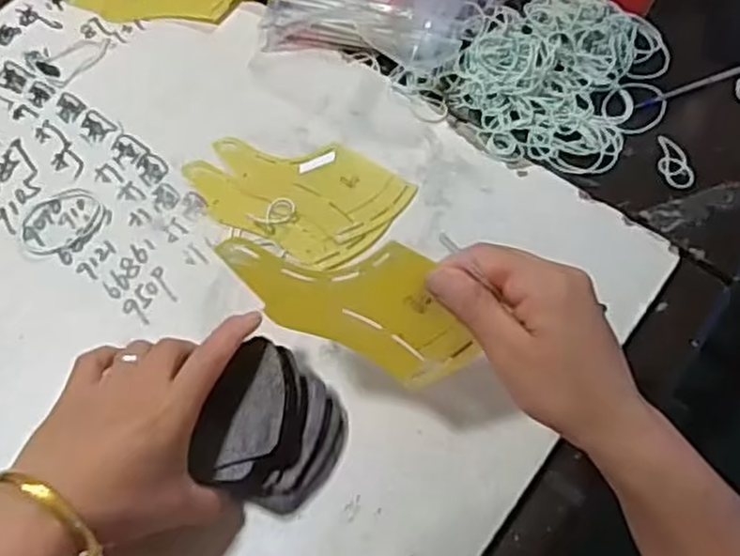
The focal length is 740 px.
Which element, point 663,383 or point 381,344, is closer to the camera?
point 381,344

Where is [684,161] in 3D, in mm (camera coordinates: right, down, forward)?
(235, -87, 553)

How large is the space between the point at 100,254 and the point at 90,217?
0.110 feet

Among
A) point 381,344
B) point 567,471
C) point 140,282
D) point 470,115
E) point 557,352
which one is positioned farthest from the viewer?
point 470,115

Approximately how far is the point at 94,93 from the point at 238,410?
0.312 meters

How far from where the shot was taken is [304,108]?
1.918 ft

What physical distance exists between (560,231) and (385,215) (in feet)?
0.412

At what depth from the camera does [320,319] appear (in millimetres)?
402

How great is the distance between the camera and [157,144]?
1.880 feet

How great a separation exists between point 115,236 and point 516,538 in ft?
1.128

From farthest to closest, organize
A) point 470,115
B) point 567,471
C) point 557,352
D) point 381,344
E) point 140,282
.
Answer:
point 470,115, point 140,282, point 567,471, point 381,344, point 557,352

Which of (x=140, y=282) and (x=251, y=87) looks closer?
(x=140, y=282)

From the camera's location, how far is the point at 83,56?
2.015ft

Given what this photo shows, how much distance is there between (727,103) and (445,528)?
15.65 inches

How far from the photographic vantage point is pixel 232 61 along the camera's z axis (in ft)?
1.997

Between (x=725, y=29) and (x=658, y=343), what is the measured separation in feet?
0.972

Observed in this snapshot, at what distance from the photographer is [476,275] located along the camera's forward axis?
376 mm

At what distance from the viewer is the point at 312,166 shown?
21.87 inches

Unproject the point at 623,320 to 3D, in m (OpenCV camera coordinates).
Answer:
(0.170, 0.029, 0.498)

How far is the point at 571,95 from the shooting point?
0.580 meters

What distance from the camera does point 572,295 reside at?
361 mm

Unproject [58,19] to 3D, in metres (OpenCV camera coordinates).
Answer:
(-0.266, -0.221, 0.632)
